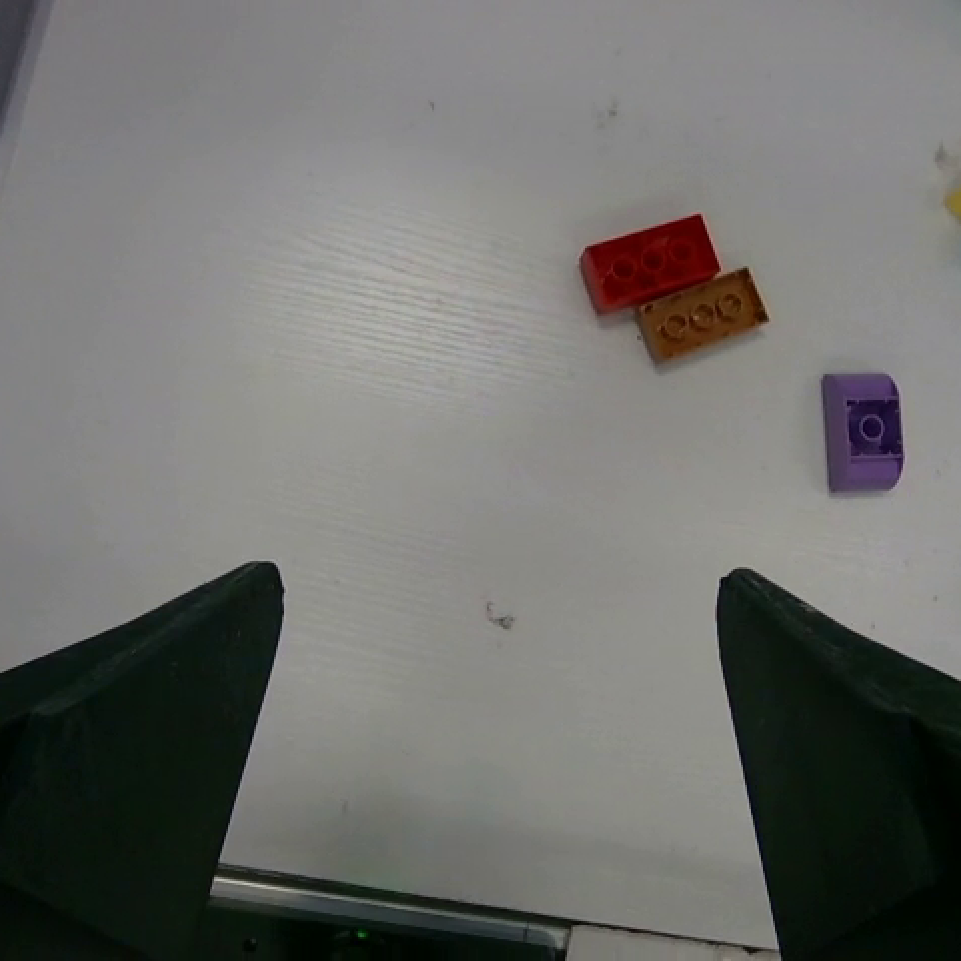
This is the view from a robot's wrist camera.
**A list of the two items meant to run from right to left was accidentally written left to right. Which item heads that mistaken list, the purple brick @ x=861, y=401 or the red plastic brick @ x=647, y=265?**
The red plastic brick

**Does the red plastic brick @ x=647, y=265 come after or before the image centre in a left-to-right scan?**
After

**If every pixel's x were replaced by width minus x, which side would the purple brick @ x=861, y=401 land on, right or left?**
Left

